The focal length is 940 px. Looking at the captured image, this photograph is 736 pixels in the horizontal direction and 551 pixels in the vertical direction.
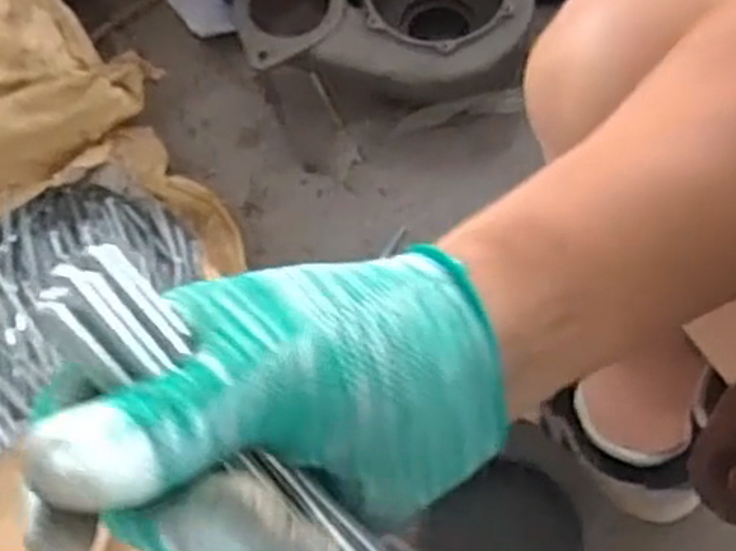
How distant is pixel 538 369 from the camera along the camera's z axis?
29.4 cm

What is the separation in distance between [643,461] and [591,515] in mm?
89

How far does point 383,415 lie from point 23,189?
71.1 centimetres

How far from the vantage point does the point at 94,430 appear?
0.218m

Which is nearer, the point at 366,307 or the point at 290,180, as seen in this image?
the point at 366,307

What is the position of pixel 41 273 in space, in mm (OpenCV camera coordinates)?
(-308, -2, 903)

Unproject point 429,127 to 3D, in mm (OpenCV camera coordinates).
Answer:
(64, -150, 947)

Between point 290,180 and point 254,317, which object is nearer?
point 254,317

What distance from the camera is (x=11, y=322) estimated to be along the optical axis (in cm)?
86.1

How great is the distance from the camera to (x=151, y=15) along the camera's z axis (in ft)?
3.412

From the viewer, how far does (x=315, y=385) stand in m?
0.242

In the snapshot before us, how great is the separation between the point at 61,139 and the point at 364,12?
307 mm

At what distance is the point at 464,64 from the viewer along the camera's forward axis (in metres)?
0.870

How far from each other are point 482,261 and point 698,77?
0.106 m

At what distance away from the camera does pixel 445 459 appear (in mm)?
279

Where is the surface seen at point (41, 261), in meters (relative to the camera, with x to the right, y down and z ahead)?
(-0.308, -0.013, 0.903)

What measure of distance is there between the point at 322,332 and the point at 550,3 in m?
0.847

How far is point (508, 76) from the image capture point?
892 mm

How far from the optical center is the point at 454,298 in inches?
10.78

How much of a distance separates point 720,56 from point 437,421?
0.163m
